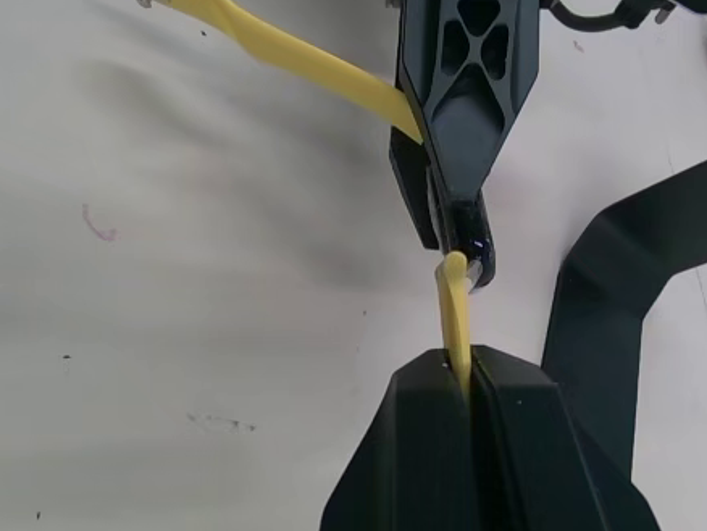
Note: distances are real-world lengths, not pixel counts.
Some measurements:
Can you measure the point at (323, 210) to the point at (186, 205)?
Roughly 1.7 in
Tell me the distance from the viewpoint to the point at (460, 405).
Roughly 2.9 in
Does the point at (125, 407) lie beyond 4 in of the camera? Yes or no?
Yes
What's the z-distance of the point at (186, 205) from the camera?
Roughly 7.0 in
Compute the depth of the point at (220, 444) in camera coordinates.
Roughly 6.3 in
